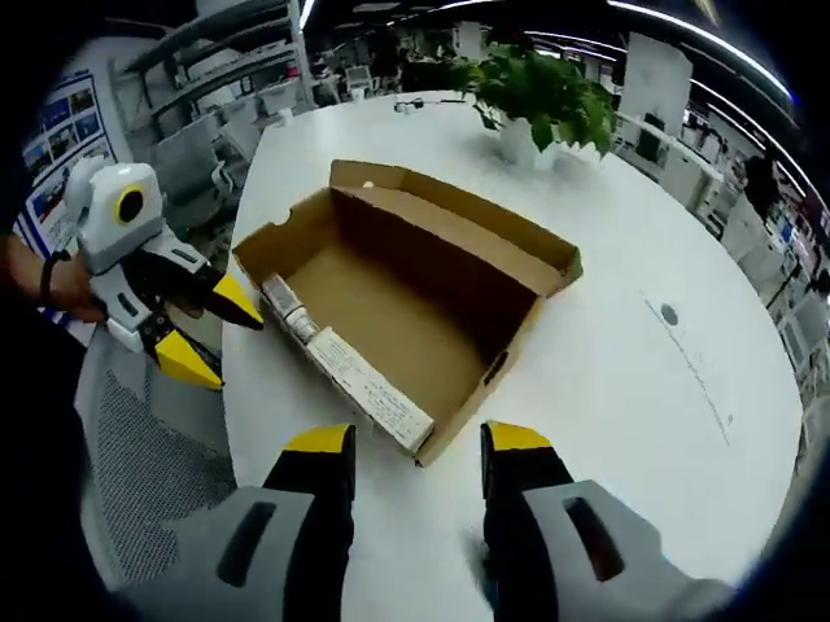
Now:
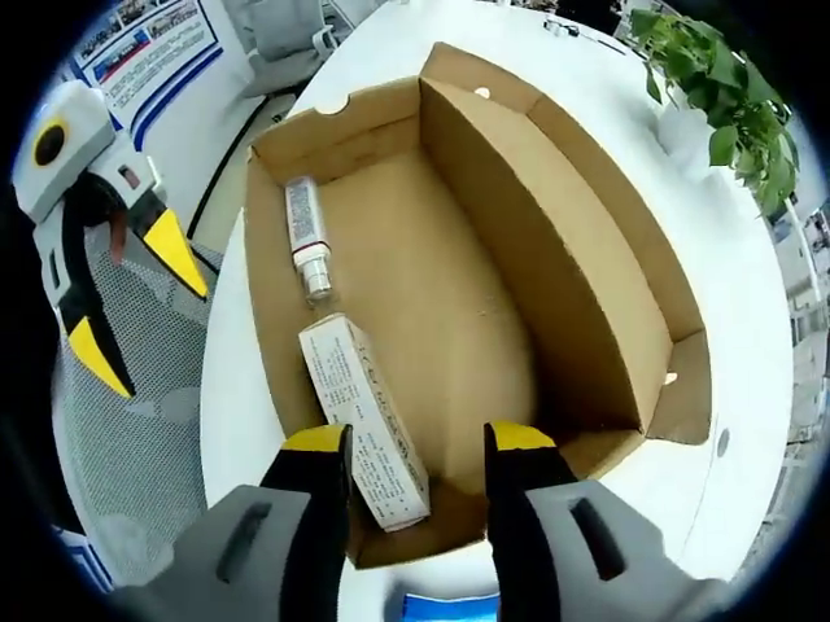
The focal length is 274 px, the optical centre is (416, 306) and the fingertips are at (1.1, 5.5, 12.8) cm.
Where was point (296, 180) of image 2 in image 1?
[269, 277]
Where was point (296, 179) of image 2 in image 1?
[269, 277]
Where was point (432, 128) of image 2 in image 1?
[347, 219]
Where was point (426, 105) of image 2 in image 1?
[338, 205]
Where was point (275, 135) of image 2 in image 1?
[247, 248]
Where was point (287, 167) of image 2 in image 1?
[261, 270]
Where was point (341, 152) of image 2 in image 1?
[293, 250]
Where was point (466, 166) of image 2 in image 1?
[377, 233]
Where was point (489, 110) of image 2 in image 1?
[379, 193]
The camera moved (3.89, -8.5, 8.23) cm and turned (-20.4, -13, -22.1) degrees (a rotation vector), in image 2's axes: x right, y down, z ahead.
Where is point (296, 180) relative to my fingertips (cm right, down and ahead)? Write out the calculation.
Same point in image 1: (269, 277)
Lens distortion: significant, but it mostly cancels in the depth
Corrected for the turn = (269, 277) rotated by (20.4, 13, 22.1) degrees = (368, 133)
Shift in x = 368 − 296 = 72 px
Pixels from centre = 368 − 416 = -48 px
Depth = (focal length × move right − pixels from centre × move ahead) / shift = (274 × 3.89 − (-48) × 8.23) / 72 = (1065.86 − (-395.04)) / 72 = 1460.9 / 72 = 20.3 cm
Right of the camera ≈ -10.4 cm
Down from the camera ≈ -10.9 cm
From the fingertips = (right, down, depth) − fingertips = (-10.4, -10.9, 20.3) − (1.1, 5.5, 12.8) = (-11.5, -16.4, 7.5) cm
Between the fingers? no
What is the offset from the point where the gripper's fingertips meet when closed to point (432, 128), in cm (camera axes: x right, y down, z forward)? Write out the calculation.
Same point in image 1: (347, 219)
Lens distortion: too large to triangulate
Depth ≈ 20.1 cm
Right of the camera ≈ 1.4 cm
Down from the camera ≈ -15.4 cm
From the fingertips = (right, down, depth) − fingertips = (1.4, -15.4, 20.1) − (1.1, 5.5, 12.8) = (0.3, -20.9, 7.3) cm
Between the fingers? no
